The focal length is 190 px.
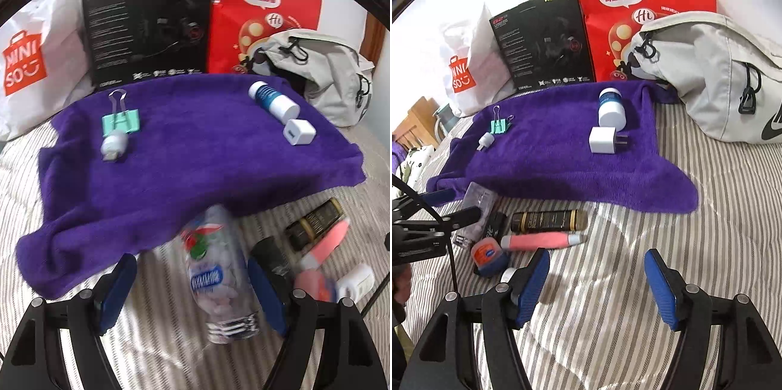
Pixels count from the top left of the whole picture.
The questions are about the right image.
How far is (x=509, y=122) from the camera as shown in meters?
0.319

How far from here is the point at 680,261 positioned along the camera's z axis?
0.142 metres

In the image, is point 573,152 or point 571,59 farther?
point 571,59

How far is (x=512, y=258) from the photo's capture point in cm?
17.6

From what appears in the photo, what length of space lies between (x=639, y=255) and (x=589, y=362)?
0.110 metres

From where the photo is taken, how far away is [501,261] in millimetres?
160

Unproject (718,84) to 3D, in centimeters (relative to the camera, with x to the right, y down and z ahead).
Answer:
(14.8, -13.1, 14.2)

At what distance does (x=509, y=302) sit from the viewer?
0.217 ft

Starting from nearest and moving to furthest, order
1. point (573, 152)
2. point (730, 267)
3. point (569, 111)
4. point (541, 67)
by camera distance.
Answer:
point (730, 267)
point (573, 152)
point (569, 111)
point (541, 67)

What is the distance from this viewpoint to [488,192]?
19.8 centimetres

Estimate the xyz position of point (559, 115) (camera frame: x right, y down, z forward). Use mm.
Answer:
(-47, -135, 291)

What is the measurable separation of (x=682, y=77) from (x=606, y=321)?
0.282 m

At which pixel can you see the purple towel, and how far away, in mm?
[548, 156], 239 mm

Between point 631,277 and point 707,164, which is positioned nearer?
point 631,277

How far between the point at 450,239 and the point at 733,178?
0.323m

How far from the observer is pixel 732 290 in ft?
0.369

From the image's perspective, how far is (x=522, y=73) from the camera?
35.3 cm

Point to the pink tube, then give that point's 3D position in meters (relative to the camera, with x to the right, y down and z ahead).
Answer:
[539,241], at (-0.046, 0.044, 0.170)

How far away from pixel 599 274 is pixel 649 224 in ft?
0.217
